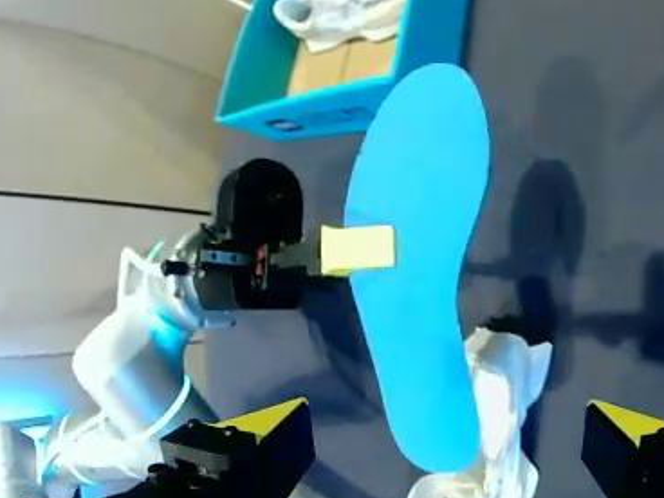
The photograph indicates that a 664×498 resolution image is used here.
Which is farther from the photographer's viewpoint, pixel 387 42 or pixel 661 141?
pixel 387 42

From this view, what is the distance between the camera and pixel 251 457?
7.5 centimetres

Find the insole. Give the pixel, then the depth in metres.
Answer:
(421, 260), 0.194 metres

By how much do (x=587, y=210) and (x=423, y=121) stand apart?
0.851ft

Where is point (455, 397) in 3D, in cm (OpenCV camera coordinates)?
(6.5, 8.3, 19.0)

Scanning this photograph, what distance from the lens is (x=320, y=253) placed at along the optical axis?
215 mm

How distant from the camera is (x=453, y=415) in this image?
0.19 metres

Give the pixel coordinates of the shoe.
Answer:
[495, 430]

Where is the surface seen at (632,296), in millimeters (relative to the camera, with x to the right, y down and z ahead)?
(306, 48, 300)

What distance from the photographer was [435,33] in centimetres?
40.4

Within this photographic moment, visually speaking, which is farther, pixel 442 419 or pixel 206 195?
pixel 206 195

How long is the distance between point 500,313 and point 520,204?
0.429 ft

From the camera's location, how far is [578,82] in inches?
13.73

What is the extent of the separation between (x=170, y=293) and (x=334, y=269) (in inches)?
7.36

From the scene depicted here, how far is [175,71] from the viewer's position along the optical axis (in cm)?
159.0

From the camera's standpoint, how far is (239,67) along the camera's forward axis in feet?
2.02

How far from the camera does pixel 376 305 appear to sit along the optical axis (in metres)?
0.21

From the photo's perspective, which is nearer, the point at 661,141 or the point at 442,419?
the point at 442,419

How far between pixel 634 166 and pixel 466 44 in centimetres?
28.8
